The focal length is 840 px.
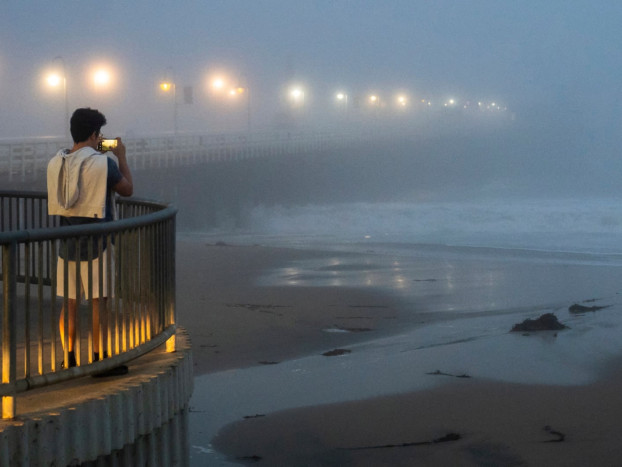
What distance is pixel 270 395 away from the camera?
9113 millimetres

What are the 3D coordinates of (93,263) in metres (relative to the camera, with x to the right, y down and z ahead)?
(-1.13, 0.16, 4.36)

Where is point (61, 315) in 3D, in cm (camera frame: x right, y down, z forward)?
(-126, 42, 426)

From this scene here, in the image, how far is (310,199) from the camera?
6500 centimetres

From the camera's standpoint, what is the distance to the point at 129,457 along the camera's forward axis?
424 cm

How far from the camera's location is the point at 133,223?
4.45 metres

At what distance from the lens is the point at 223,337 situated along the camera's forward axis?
39.3ft

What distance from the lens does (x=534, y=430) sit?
25.9 ft

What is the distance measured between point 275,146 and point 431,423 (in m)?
51.0

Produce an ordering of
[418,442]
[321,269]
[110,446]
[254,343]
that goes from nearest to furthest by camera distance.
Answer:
[110,446], [418,442], [254,343], [321,269]

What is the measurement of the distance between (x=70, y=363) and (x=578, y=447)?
4.94 meters

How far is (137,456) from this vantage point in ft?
14.2

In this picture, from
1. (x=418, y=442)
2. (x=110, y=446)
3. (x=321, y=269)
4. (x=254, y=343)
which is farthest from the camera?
(x=321, y=269)

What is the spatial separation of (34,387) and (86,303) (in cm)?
415

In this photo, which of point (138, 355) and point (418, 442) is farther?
point (418, 442)

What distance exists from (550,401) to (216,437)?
11.6 ft

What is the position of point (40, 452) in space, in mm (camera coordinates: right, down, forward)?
(-1168, 946, 3636)

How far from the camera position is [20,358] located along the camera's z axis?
5096mm

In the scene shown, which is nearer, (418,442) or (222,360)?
(418,442)

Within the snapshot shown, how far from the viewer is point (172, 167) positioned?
39.9 metres

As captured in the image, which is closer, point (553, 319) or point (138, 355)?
point (138, 355)

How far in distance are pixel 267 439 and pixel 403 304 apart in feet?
25.7

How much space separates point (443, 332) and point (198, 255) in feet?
37.7
